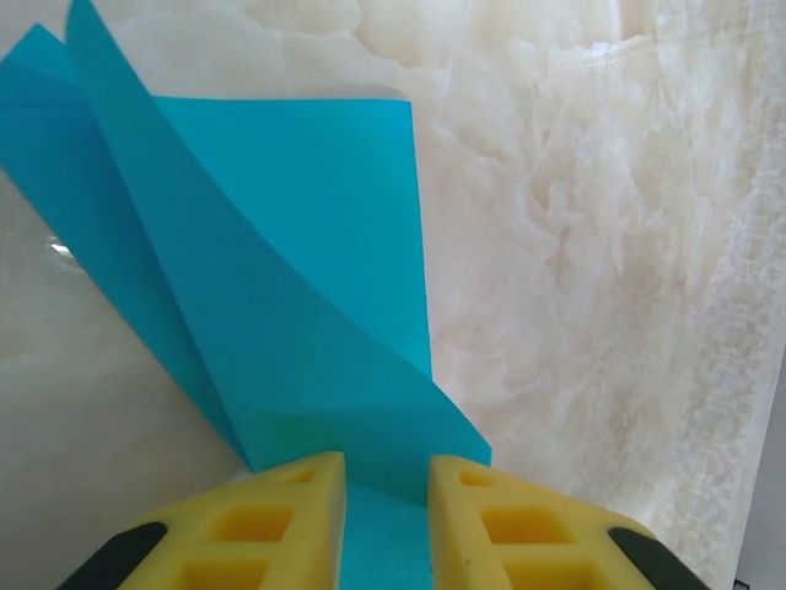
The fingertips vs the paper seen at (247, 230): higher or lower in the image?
lower
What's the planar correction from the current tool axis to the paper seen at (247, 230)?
24 millimetres left, then 47 millimetres up
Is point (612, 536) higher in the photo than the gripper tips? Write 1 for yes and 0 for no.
0
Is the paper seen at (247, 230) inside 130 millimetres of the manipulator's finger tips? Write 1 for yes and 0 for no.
1
